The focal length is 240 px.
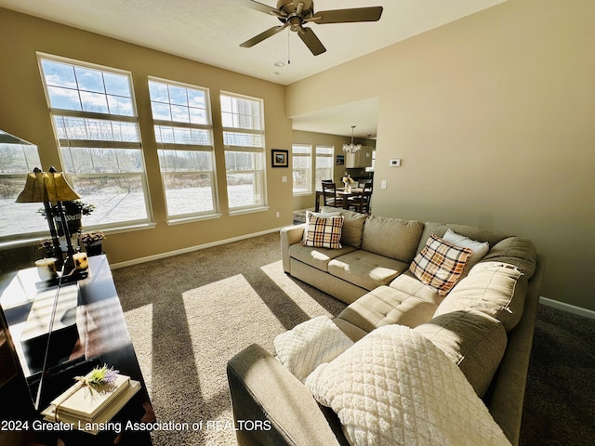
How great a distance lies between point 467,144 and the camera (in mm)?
2729

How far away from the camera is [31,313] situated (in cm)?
108

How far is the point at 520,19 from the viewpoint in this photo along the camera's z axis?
226 centimetres

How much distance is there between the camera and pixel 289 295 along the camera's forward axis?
260cm

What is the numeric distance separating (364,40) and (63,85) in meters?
3.72

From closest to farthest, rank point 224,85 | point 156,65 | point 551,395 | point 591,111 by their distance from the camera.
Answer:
point 551,395, point 591,111, point 156,65, point 224,85

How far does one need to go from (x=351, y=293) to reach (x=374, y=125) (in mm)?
5412

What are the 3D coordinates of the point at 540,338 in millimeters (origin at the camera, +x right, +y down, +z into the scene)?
(2001, 953, 1943)

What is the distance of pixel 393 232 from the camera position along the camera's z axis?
7.98 ft

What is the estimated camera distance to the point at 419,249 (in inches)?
89.0

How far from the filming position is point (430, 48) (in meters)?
2.84

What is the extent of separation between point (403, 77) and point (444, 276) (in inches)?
105

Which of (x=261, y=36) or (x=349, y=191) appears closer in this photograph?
(x=261, y=36)

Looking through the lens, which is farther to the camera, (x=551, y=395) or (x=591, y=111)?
(x=591, y=111)

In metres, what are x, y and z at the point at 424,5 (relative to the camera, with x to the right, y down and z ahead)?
(1.28, -2.19, 2.38)

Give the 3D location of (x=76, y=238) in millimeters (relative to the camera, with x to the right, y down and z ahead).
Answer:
(-2455, 171, 2625)

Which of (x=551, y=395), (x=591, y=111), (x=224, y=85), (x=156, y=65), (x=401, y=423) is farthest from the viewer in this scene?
(x=224, y=85)

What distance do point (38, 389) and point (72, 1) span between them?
336 centimetres

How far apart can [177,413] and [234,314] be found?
0.93m

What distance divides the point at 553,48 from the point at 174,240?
4.98 metres

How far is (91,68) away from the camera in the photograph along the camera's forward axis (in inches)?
116

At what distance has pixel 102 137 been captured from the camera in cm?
309

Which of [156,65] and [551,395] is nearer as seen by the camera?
[551,395]
